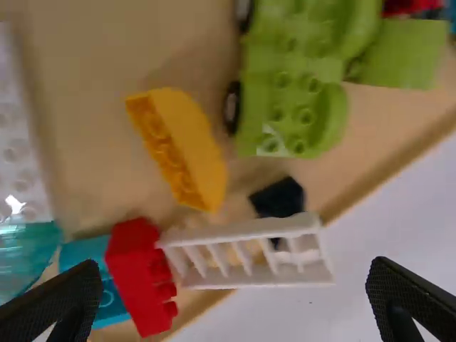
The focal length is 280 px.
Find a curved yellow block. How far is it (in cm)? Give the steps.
Pixel: (173, 126)
Endpoints: (153, 90), (217, 209)
Size in the image = sqrt((217 - 153)^2 + (209 - 90)^2) = 135 px
Physical size ≈ 6.8 cm
Distance = focal length * physical size / size in the image = 280 * 6.8 / 135 = 14.1 cm
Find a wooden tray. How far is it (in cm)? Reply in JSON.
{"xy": [92, 53], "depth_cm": 13.9}
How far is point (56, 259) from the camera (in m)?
0.173
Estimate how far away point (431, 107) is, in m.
0.189
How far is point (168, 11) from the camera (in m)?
0.138
